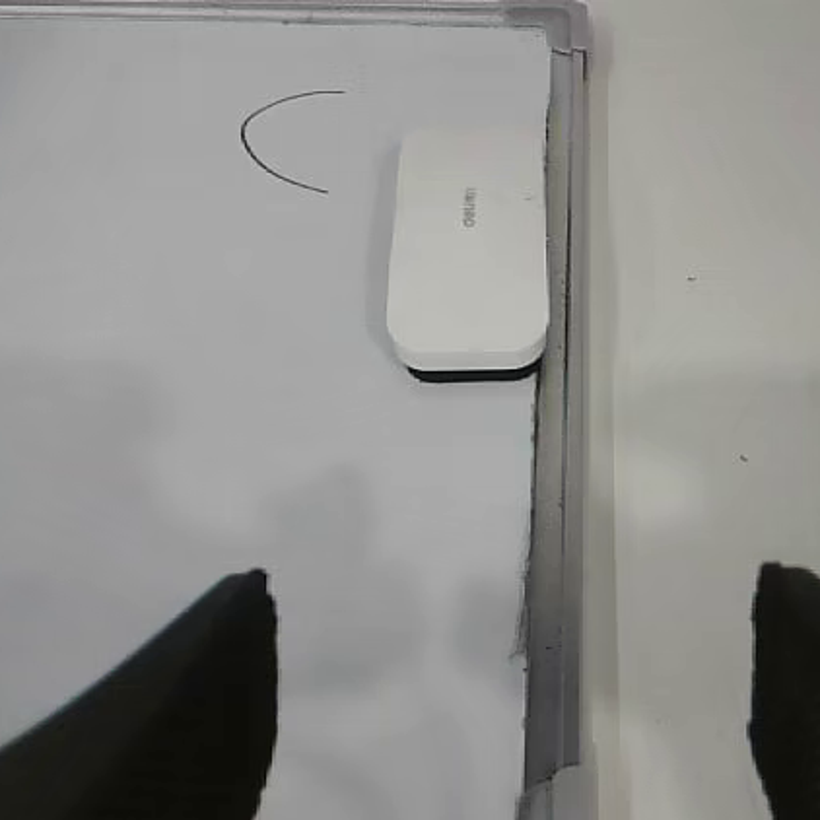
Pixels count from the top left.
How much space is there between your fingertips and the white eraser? 11.0 in
